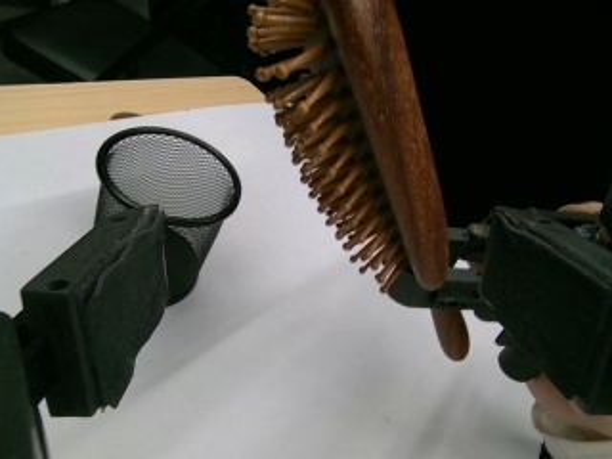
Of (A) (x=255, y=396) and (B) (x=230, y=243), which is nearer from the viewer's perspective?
(A) (x=255, y=396)

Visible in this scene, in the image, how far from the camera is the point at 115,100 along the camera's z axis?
0.479m

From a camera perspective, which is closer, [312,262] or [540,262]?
[540,262]

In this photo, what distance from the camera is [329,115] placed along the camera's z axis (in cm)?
11.7

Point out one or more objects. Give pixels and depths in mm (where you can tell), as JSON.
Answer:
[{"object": "black mesh cup", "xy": [171, 176]}, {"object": "bristles", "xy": [324, 144], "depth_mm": 120}]

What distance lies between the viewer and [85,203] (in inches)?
13.18

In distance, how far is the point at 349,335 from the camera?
1.202 ft

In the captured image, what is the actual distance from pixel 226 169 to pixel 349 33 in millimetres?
198

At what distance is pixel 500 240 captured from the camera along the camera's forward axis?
0.093 meters

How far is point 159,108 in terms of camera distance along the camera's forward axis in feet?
1.655

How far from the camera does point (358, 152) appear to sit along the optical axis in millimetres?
126

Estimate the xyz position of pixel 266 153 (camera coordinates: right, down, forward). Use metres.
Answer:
(-0.048, -0.091, 0.501)

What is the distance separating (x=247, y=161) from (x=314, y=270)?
0.156 m

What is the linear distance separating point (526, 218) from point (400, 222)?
4.7 cm

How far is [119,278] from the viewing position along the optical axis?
7.7cm

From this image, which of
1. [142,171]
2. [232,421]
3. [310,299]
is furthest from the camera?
[310,299]

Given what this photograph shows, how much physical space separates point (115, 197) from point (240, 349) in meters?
0.145

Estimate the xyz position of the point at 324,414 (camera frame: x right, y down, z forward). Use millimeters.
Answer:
(13, 135, 304)
